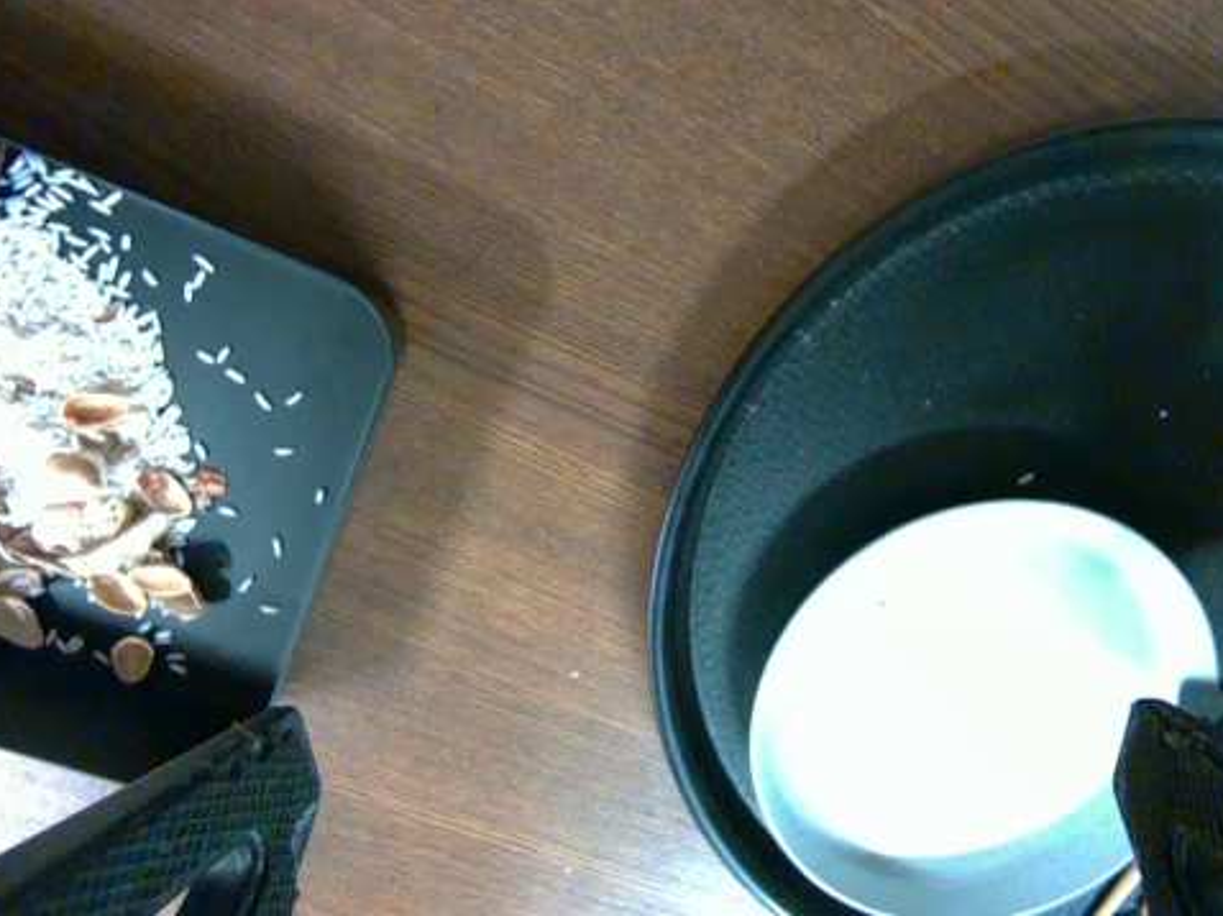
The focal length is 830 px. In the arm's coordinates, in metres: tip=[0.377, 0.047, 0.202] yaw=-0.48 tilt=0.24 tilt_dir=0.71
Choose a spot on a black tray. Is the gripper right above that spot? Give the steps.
Black tray: pixel (1178, 315)
Going straight down, the gripper lands at: (670, 413)
Gap right in the image ≈ 0.190 m
Gap up in the image ≈ 0.036 m
Image right, in the arm's axes = (cos(yaw), sin(yaw)) = (cos(-0.48), sin(-0.48)) = (0.887, -0.462)
Image up, in the arm's axes = (-sin(yaw), cos(yaw)) = (0.462, 0.887)
Move = gap right × image right + gap up × image up = 0.190 × (0.887, -0.462) + 0.036 × (0.462, 0.887) = (0.185, -0.056) m
New position = tip + move = (0.377, 0.047) + (0.185, -0.056) = (0.562, -0.009) m
Distance to move = √(0.185² + (-0.056)²) = 0.193 m
Lined up (within 0.02 m)? 0.193 ≥ 0.02, so no
